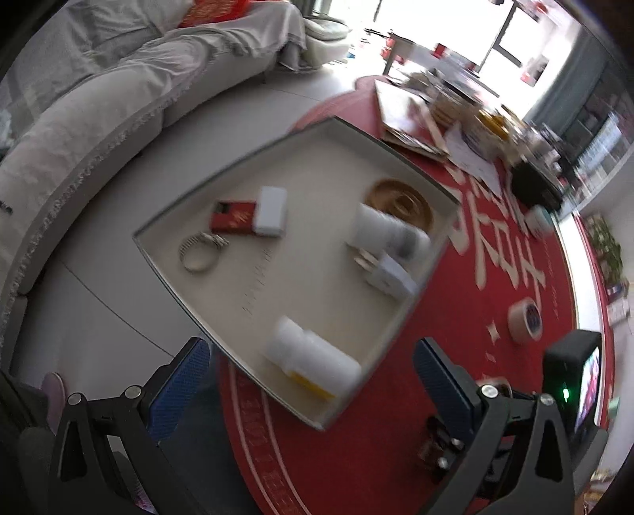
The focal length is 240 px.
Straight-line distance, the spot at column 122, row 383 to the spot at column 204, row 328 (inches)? 24.0 in.
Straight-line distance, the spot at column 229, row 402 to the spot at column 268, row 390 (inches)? 1.9 in.
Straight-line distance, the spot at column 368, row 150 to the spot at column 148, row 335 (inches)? 26.4 in.
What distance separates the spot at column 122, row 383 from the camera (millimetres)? 464 mm.
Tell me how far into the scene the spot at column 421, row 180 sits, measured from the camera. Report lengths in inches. 10.6 in.
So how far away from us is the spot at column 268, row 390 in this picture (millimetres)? 137 mm.
